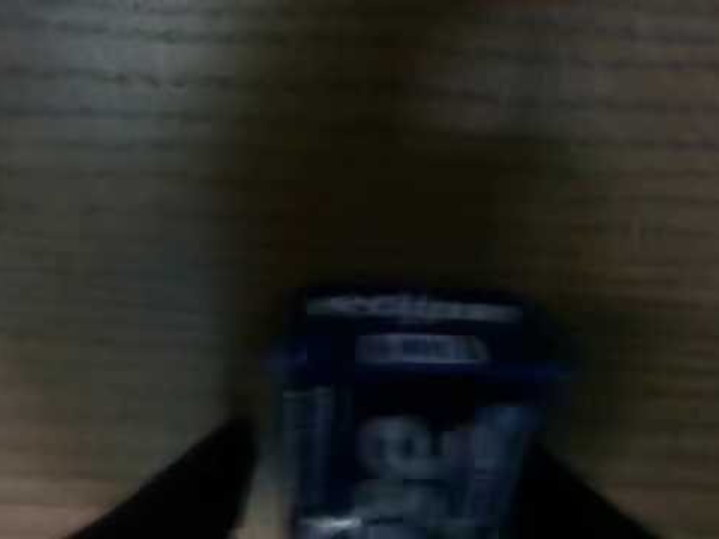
what is distance between point (520, 213) and point (664, 301)
(A) 3.2 cm
(B) 6.2 cm
(C) 1.6 cm
(D) 0.8 cm
(A)
How far away does point (495, 95) sit from the point where this was shot?
(A) 6.9 cm
(B) 13.3 cm
(A)
Which has the larger distance to the camera, point (629, 419) or point (83, 45)?
(A) point (629, 419)
(B) point (83, 45)
(A)
Estimate how far from the lens point (664, 301) is.
(A) 15.7 cm
(B) 8.3 cm
(B)
